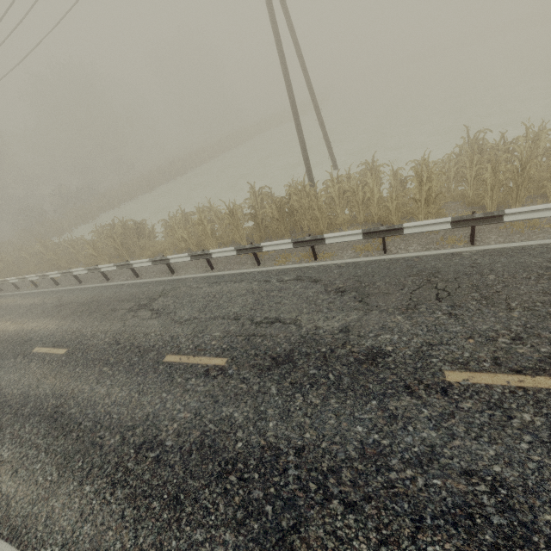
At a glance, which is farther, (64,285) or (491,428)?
(64,285)

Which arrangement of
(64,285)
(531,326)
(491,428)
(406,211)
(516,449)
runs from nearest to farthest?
(516,449) < (491,428) < (531,326) < (406,211) < (64,285)

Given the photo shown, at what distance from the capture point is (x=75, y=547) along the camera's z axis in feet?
13.3

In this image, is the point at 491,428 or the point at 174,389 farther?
the point at 174,389

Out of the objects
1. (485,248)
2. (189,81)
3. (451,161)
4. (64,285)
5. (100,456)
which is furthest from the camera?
(189,81)

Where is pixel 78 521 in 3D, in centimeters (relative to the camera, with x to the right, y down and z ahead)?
(-310, 388, 434)

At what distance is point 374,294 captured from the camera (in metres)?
6.23

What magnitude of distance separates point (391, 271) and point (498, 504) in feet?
15.0

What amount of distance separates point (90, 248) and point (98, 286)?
2557 mm

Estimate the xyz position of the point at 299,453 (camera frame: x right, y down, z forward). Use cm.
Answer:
(35, 262, 406)

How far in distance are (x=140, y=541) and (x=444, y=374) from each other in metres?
5.04

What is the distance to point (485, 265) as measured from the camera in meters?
5.93

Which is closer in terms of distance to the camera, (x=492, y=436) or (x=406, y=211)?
(x=492, y=436)

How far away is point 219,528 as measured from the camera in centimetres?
367

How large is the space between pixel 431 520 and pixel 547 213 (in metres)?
6.26

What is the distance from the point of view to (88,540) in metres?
4.09

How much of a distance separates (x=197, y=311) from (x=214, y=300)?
1.91 feet

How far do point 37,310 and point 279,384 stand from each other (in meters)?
12.5

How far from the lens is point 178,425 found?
5.07 meters

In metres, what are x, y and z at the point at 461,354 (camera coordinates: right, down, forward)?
(3.01, 1.28, 4.46)
